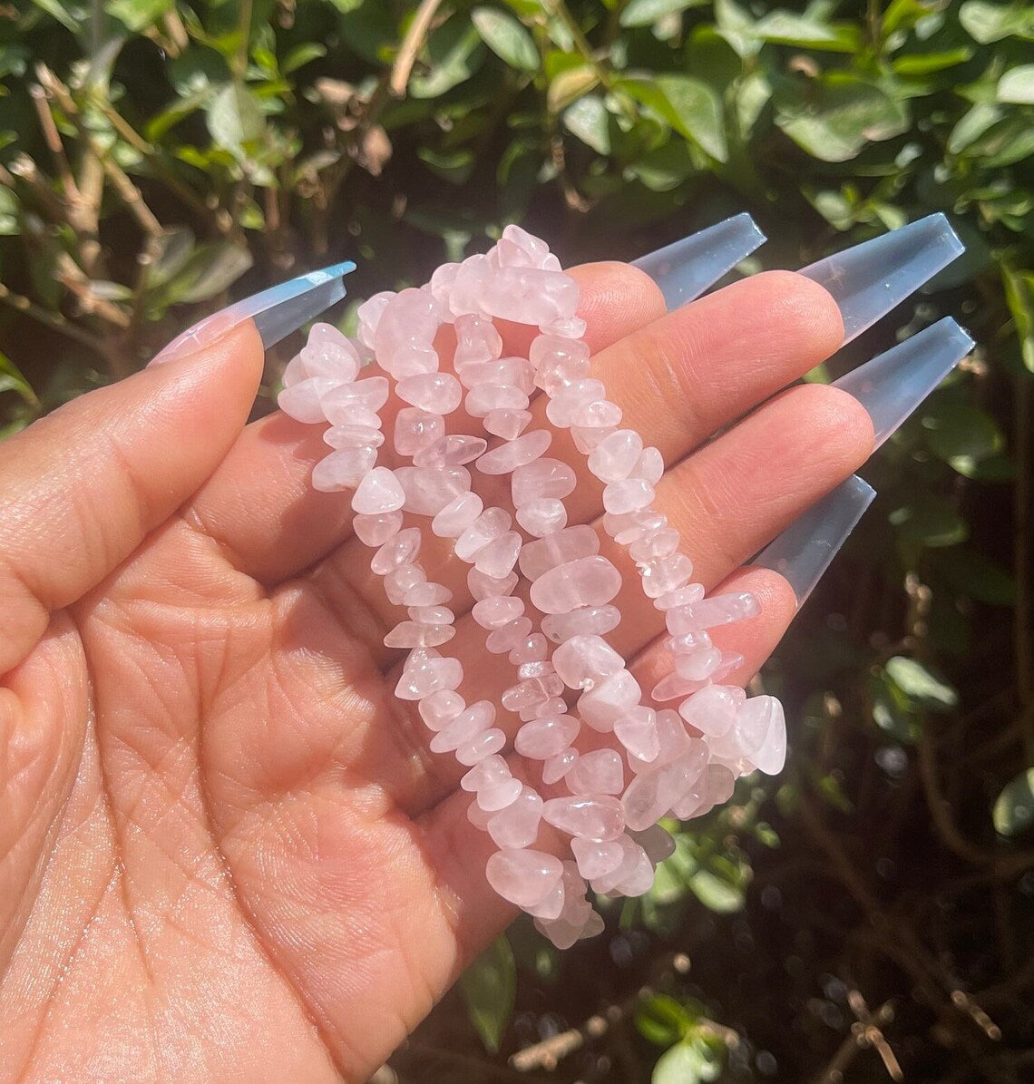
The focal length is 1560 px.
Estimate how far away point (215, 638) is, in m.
0.194
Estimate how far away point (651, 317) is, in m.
0.206
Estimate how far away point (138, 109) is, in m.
0.207
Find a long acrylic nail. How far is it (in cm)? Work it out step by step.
Position in the image: (266, 312)
Edge pixels: (151, 362), (355, 268)
Size in pixels = √((355 − 151)² + (362 − 268)²) = 225 px
Physical size ≈ 2.9 cm
Depth = focal length × physical size ÷ size in pixels = 1560 × 2.9 ÷ 225 = 20.1 cm
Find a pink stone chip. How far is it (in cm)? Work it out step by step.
Position in the image: (576, 585)
Edge pixels: (531, 598), (620, 573)
Size in pixels = √((620 − 531)² + (598 − 573)²) = 92 px
Physical size ≈ 1.1 cm
Depth = focal length × physical size ÷ size in pixels = 1560 × 1.1 ÷ 92 = 18.7 cm
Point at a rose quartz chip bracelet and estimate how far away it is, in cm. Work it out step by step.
Position in the image: (540, 557)
Edge pixels: (415, 292), (648, 888)
Size in pixels = √((648 − 415)² + (888 − 292)²) = 640 px
Physical size ≈ 7.9 cm
Depth = focal length × physical size ÷ size in pixels = 1560 × 7.9 ÷ 640 = 19.3 cm
